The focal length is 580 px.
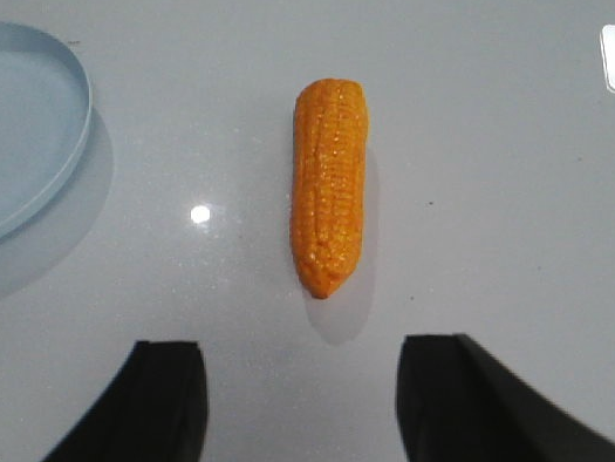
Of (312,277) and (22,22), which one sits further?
(22,22)

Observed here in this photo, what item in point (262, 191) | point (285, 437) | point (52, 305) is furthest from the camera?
point (262, 191)

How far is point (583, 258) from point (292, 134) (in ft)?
0.610

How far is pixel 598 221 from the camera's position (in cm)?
34.2

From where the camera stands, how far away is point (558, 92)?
0.391 meters

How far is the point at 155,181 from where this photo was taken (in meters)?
0.351

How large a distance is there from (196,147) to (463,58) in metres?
0.195

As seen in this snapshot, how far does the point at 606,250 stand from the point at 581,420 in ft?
0.325

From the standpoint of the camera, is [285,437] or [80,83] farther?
[80,83]

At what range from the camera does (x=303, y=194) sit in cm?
30.6

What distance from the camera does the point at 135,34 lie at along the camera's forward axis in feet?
1.355

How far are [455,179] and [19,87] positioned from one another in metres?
0.294

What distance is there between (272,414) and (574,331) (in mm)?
163

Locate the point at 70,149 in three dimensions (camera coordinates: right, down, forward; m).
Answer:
(-0.149, -0.051, 0.360)

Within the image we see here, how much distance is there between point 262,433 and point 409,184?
167 millimetres

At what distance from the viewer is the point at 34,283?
316 mm

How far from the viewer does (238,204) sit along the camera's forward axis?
13.52 inches

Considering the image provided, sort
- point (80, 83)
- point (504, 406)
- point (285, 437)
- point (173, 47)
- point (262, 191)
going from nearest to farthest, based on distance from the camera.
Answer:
1. point (504, 406)
2. point (285, 437)
3. point (262, 191)
4. point (80, 83)
5. point (173, 47)

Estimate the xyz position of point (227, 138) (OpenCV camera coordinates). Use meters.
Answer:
(-0.051, -0.059, 0.368)

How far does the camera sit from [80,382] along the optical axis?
0.290 m

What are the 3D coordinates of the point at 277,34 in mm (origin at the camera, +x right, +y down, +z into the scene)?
(-22, -142, 415)

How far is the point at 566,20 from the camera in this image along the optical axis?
1.395ft

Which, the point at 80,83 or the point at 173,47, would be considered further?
the point at 173,47
